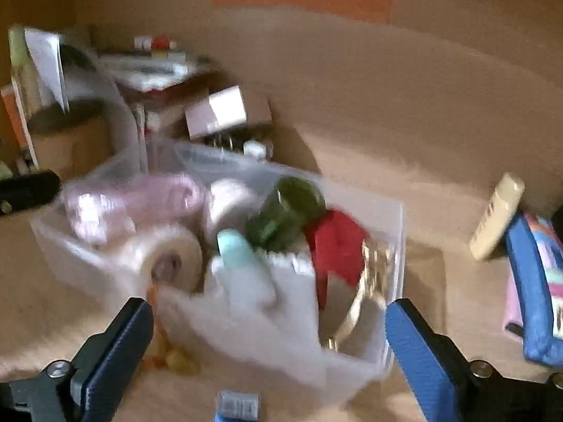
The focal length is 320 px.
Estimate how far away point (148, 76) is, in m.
0.284
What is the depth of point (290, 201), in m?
0.212
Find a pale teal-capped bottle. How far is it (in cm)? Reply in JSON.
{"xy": [244, 268], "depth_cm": 20.7}
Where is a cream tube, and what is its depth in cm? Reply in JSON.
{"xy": [496, 224], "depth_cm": 27.4}
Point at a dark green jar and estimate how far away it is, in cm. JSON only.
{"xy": [286, 206], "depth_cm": 20.9}
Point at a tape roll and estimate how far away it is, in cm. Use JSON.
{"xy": [169, 255], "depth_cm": 21.3}
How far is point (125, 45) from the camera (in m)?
0.380
